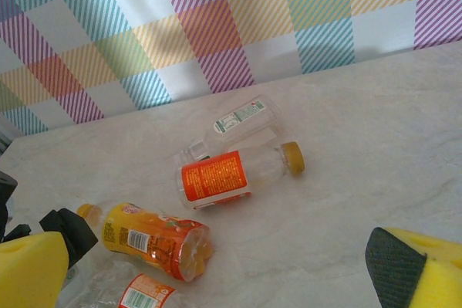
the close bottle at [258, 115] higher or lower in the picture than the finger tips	Higher.
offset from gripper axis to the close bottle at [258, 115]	Right: 6 cm, then down: 9 cm.
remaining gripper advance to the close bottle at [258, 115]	31 cm.
